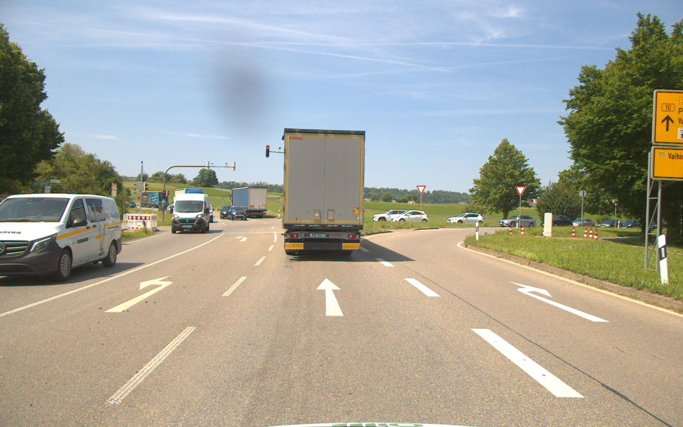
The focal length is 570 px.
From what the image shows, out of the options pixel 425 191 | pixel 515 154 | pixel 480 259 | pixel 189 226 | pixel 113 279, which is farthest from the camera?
pixel 515 154

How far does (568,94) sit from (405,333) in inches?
1162

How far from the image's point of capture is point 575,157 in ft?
112

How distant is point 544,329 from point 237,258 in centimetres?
1245

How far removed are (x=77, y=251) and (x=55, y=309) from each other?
13.9 feet

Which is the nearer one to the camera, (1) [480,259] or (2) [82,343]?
(2) [82,343]

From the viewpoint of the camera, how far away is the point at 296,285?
40.4ft

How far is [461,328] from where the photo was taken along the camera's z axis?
7750 millimetres

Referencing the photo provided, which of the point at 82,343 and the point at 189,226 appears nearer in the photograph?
the point at 82,343

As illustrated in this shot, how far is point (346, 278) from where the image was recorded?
43.9 ft

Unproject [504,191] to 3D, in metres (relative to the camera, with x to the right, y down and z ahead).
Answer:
(20.07, -2.29, 73.41)

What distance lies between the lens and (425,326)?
796 centimetres

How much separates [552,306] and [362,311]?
3421 millimetres

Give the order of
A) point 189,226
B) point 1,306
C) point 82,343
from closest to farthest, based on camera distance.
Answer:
point 82,343 → point 1,306 → point 189,226

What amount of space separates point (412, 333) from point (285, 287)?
192 inches

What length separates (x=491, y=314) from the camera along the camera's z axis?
29.6ft

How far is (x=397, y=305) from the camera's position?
9.73m

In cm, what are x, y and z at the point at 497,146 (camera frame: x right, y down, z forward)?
(2022, -808, 7696)

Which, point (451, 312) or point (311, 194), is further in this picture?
point (311, 194)

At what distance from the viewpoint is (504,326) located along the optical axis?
26.7ft

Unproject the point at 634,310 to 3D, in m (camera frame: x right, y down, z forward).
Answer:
(4.82, 1.61, 9.65)

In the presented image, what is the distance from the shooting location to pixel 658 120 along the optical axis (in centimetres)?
1377

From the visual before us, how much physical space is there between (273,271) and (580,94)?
2546 centimetres
